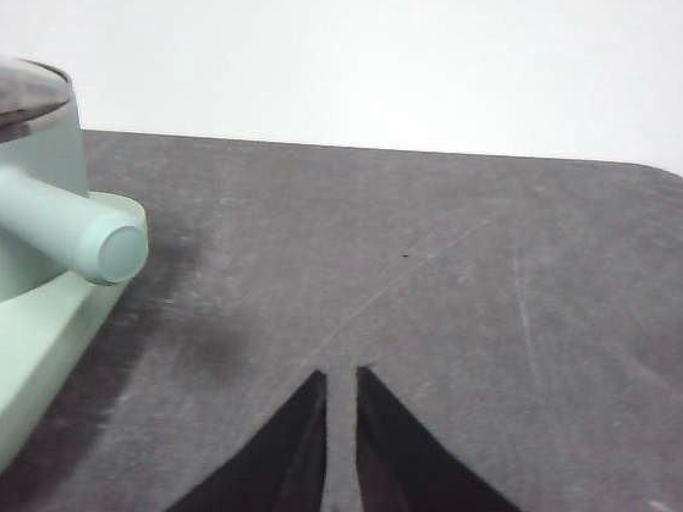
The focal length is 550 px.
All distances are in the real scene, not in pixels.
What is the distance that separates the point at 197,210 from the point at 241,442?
28.6cm

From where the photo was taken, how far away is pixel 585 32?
656 millimetres

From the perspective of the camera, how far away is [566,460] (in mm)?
289

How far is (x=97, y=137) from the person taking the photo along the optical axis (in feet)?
2.23

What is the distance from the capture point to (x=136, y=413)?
294 mm

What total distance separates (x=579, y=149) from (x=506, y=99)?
123mm

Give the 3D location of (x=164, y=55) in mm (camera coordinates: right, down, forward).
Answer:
(-215, -243, 670)

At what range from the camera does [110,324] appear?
1.180ft

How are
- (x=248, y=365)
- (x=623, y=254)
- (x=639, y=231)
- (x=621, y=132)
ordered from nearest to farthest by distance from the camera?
(x=248, y=365)
(x=623, y=254)
(x=639, y=231)
(x=621, y=132)

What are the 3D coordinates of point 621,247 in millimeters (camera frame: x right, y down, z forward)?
(260, -8, 515)

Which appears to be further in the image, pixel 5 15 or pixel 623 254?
pixel 5 15

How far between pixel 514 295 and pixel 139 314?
0.905 ft

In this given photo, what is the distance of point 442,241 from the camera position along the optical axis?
500mm

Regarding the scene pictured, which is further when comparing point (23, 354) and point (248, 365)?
point (248, 365)

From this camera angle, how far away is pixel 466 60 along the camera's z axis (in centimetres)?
67.4

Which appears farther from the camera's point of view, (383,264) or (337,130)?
(337,130)

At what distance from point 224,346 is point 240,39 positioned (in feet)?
1.47

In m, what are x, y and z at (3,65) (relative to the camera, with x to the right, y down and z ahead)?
(-0.190, -0.107, 0.309)

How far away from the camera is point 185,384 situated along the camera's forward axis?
317mm

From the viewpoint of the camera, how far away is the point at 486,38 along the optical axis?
66.1 cm

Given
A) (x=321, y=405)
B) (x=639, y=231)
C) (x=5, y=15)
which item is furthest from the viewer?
(x=5, y=15)

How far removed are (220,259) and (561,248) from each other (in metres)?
0.30

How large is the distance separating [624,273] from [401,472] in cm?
45.7
